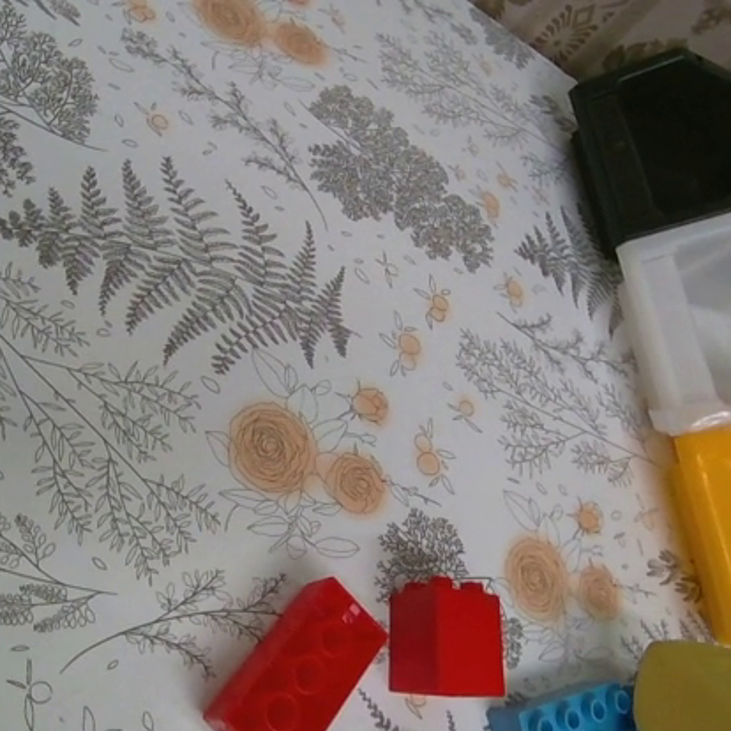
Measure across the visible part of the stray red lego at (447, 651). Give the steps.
Actual span: about 4.2 cm
Edges: (446, 695), (449, 580)
Apparent span = sqrt((449 - 446)^2 + (695 - 580)^2) = 115 px
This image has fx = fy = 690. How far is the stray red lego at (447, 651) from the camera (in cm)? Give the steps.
Distance from the camera = focal length * actual span / apparent span = 690 * 4.2 / 115 = 25.2 cm
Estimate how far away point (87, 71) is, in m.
0.304
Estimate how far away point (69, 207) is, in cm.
27.8
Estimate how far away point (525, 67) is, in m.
0.485
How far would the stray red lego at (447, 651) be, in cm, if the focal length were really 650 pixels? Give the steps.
Distance from the camera = focal length * actual span / apparent span = 650 * 4.2 / 115 = 23.7 cm
